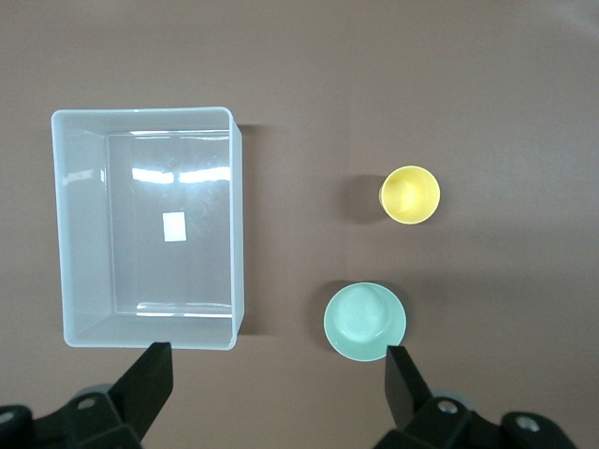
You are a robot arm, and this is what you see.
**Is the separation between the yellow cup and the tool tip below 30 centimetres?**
No.

